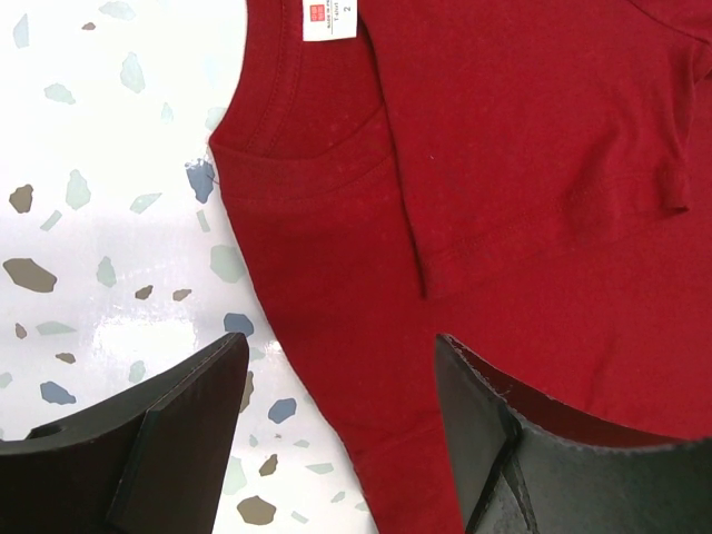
Q: Tell me if the spot at pixel (23, 359) is nearer to the camera than 37 cm. Answer yes or no.
A: yes
Q: The spot at pixel (497, 226) closer than the spot at pixel (134, 46)? Answer yes or no.
A: no
Q: what's the real distance the spot at pixel (313, 149) to the spot at pixel (134, 46)
Reply in plain English.
A: The distance is about 8.9 cm.
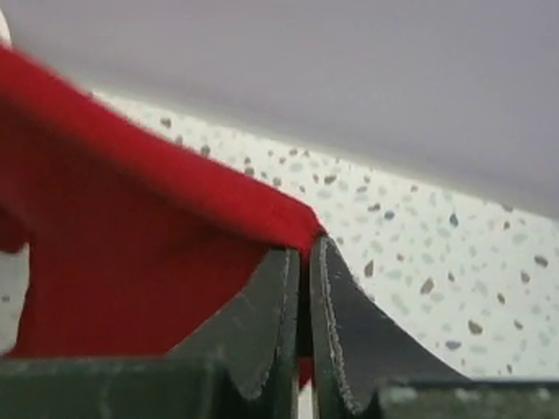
Q: Tell me if the spot at pixel (201, 49) is nearer to the camera than 70 cm. Answer yes or no.
A: no
Q: what's the real distance the spot at pixel (160, 82) to the spot at pixel (33, 4)
Reply in plain English.
A: The distance is about 20.9 cm.
